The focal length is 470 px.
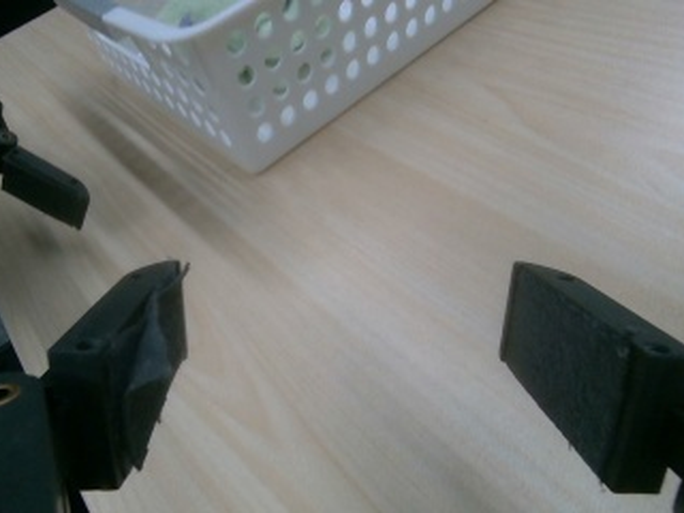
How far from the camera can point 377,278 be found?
0.623 feet

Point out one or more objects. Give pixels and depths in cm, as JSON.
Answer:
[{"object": "basket", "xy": [298, 73], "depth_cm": 22.0}]

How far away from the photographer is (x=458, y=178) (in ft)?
0.704

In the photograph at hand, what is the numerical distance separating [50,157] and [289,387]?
235 mm

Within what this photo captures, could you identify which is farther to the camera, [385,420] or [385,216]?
[385,216]

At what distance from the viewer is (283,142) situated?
0.767 feet

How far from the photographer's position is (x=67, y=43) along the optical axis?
0.384 meters

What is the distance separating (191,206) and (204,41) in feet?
0.286

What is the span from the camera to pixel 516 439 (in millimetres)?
147

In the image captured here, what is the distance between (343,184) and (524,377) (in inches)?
5.66

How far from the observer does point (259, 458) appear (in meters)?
0.154

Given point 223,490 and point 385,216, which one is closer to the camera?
point 223,490

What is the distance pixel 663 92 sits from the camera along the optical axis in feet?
0.739

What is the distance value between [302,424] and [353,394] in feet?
0.067

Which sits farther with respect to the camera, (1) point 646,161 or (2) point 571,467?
(1) point 646,161

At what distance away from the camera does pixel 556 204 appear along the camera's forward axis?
0.648 ft

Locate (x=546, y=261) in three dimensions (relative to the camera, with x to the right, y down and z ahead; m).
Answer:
(0.076, 0.002, 0.182)

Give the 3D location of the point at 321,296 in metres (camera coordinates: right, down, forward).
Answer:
(-0.009, 0.016, 0.189)
